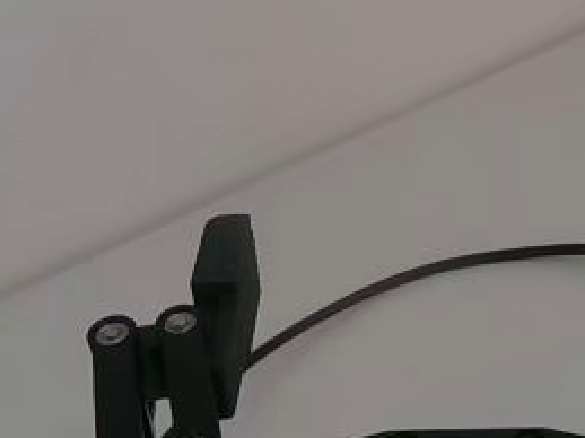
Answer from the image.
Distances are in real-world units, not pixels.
Measure the spot at x=498, y=141 to the spot at x=281, y=89, straight line. Tell me briefly.
=> Around 117mm.
Find the distance between the spot at x=281, y=89 and the camera. Tell me briefly.
=> Around 464mm.
Report the depth value at the spot at x=457, y=206. Tell me briefly.
=> That's 427mm.
